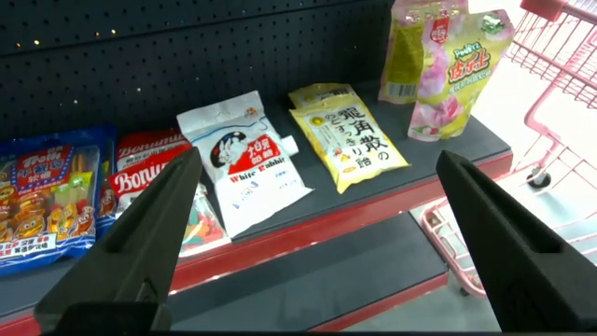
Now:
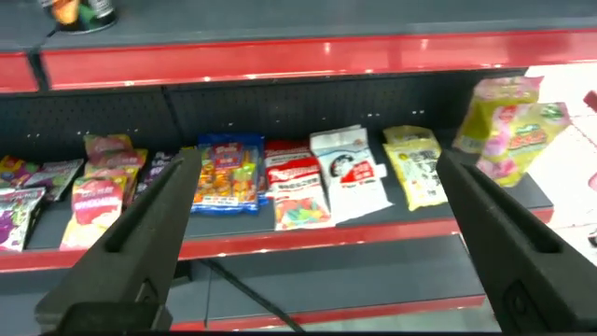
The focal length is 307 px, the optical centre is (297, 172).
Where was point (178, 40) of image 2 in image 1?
out of view
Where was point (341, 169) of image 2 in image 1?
[230, 153]
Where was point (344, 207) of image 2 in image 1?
[241, 210]
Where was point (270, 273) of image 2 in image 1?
[184, 316]
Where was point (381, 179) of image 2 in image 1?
[292, 157]
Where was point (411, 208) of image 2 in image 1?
[341, 189]
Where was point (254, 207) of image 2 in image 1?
[88, 243]
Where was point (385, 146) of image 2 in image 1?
[292, 112]
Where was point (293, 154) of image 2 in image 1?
[159, 147]
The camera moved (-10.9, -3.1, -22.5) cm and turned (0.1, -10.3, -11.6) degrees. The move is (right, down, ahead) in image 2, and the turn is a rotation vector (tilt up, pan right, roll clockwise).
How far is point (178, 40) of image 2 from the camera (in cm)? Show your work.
In image 1: out of view, so can't triangulate
Depth by eye ≈ 32.4 cm
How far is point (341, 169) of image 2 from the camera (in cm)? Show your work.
In image 1: (230, 153)
Lens distortion: small
Without the rotation = (230, 153) rotated by (-0.1, 10.3, 11.6) degrees = (291, 147)
Parallax in x = 291 − 341 = -50 px
Pixels from centre = 291 − 297 = -6 px
Depth = (focal length × move right − pixels from centre × move ahead) / parallax = (307 × (-10.9) − (-6) × (-22.5)) / (-50) = (-3346.3 − 135) / (-50) = -3481.3 / (-50) = 69.6 cm
